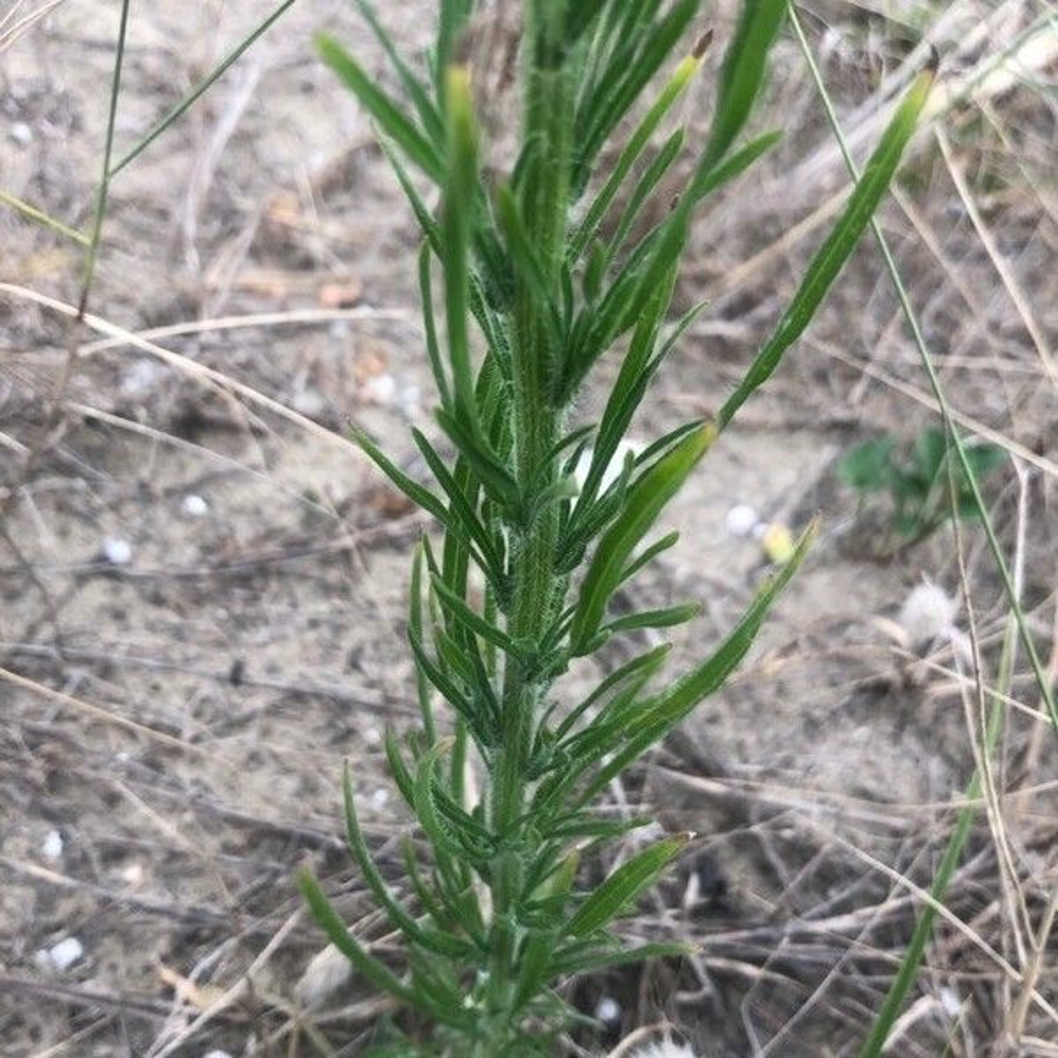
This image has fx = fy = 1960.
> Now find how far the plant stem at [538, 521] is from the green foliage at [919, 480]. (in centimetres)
26cm
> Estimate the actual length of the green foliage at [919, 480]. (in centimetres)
5cm
